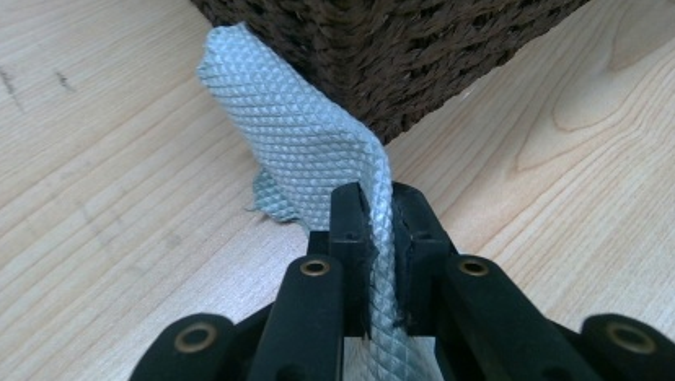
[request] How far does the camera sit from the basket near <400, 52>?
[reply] Around 0.102 m.
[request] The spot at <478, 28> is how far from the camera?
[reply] Around 0.119 m.
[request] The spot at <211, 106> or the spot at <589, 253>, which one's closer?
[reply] The spot at <589, 253>.
